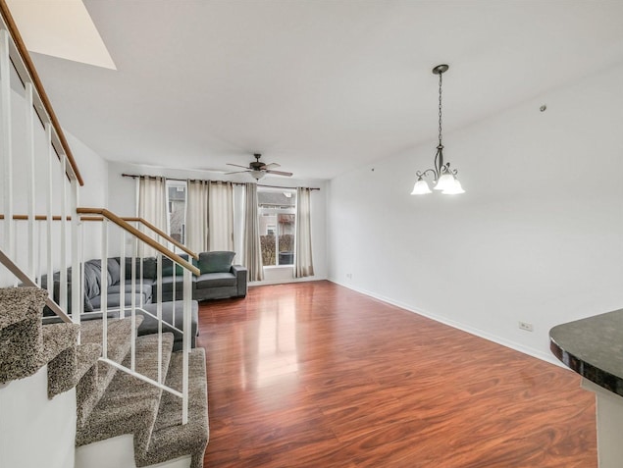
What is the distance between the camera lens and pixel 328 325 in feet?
12.4

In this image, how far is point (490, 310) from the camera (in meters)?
3.20

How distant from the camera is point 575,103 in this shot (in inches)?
97.2

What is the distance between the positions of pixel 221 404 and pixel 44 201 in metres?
3.03

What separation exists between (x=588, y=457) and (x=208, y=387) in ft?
8.82

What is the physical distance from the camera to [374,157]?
493cm

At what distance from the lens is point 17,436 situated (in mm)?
866

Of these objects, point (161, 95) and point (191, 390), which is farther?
point (161, 95)

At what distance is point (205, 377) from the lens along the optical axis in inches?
87.2

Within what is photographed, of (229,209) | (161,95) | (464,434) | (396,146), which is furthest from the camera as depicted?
(229,209)

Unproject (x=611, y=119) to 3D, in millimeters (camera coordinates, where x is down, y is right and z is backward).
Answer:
(-998, 2613, -2262)

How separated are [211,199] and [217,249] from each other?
1137 mm

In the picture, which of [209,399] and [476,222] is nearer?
[209,399]

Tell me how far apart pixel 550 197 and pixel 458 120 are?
4.41 feet

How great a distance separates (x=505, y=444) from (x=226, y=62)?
339cm

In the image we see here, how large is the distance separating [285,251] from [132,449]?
18.4 feet

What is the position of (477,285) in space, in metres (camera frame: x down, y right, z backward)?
(0.66, 2.14, -3.34)

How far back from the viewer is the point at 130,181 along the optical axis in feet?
17.7

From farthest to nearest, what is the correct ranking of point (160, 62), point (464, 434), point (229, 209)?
1. point (229, 209)
2. point (160, 62)
3. point (464, 434)

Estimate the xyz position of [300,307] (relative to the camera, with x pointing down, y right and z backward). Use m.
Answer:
(1.30, -0.19, -4.60)

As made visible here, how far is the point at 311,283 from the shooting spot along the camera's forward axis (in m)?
6.67

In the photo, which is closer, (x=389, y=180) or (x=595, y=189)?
(x=595, y=189)

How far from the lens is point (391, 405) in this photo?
2.03m
